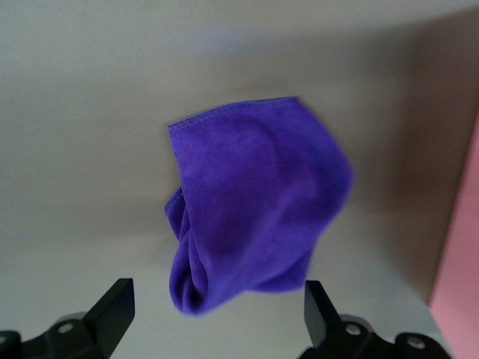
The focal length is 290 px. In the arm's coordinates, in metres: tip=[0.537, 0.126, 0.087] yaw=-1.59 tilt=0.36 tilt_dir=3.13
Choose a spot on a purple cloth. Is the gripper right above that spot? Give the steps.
Purple cloth: pixel (255, 206)
Going straight down, the gripper lands at: (225, 228)
Offset right in the image ~ 0.023 m
Offset up in the image ~ 0.011 m
Image right, in the arm's axes = (cos(yaw), sin(yaw)) = (cos(-1.59), sin(-1.59)) = (-0.019, -1.000)
Image up, in the arm's axes = (-sin(yaw), cos(yaw)) = (1.000, -0.019)
Move = offset right * image right + offset up * image up = 0.023 * (-0.019, -1.000) + 0.011 * (1.000, -0.019) = (0.011, -0.023) m
Target = tip + move = (0.537, 0.126) + (0.011, -0.023) = (0.548, 0.103) m
Distance to move = sqrt(0.011**2 + (-0.023)**2) = 0.025 m
Lined up (within 0.02 m)? 0.025 >= 0.02, so no
